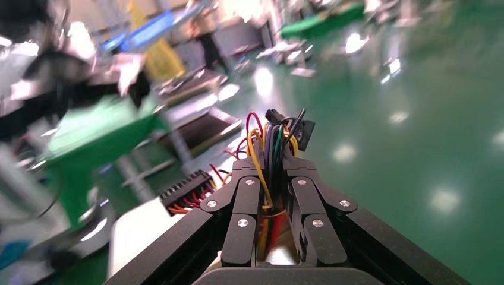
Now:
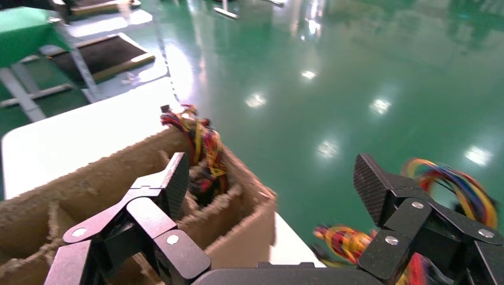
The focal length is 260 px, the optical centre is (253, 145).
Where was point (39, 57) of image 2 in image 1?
[150, 141]
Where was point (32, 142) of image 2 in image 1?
[137, 228]
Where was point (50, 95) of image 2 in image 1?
[158, 172]
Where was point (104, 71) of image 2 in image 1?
[200, 145]
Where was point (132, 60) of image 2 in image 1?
[223, 132]
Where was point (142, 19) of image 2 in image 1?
[229, 93]
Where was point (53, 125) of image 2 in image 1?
[155, 208]
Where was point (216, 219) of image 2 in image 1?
out of view
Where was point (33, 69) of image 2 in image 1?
[145, 152]
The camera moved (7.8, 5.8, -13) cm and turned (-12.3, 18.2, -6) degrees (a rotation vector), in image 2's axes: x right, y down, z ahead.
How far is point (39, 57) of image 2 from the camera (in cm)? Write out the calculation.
Same point in image 1: (150, 141)
Lens distortion: small
With the camera's turn undone = (150, 141) rotated by (12.3, -18.2, 6) degrees = (34, 58)
Parallax in x = 34 - 39 = -5 px, too small to triangulate
Depth ≈ 250.5 cm
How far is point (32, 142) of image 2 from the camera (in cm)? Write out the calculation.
Same point in image 1: (137, 228)
Lens distortion: small
With the camera's turn undone = (137, 228) rotated by (12.3, -18.2, 6) degrees = (18, 162)
Parallax in y = 162 - 142 = 20 px
Pixels from centre = 162 - 145 = 17 px
Depth = (focal length · move down - pixels from centre · move ahead) / parallax = (260 · 5.8 - 17 · (-13)) / 20 = (1508 - (-221)) / 20 = 1729 / 20 = 86.5 cm
